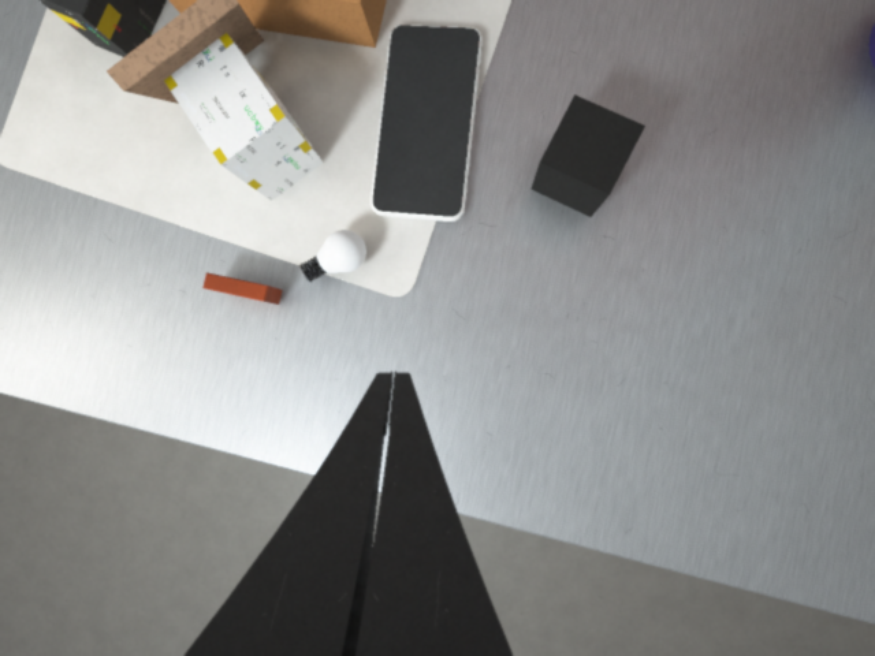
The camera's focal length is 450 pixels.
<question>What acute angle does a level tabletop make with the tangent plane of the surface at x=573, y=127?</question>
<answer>0 degrees</answer>
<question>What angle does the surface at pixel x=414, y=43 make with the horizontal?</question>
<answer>0 degrees</answer>
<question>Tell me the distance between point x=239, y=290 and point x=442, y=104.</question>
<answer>22.0 cm</answer>
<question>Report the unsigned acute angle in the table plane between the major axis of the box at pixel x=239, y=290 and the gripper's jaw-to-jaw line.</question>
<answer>12 degrees</answer>
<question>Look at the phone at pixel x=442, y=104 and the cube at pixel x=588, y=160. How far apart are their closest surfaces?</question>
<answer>5.1 cm</answer>
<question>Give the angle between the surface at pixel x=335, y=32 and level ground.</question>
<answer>90 degrees</answer>
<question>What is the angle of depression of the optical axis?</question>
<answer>84 degrees</answer>
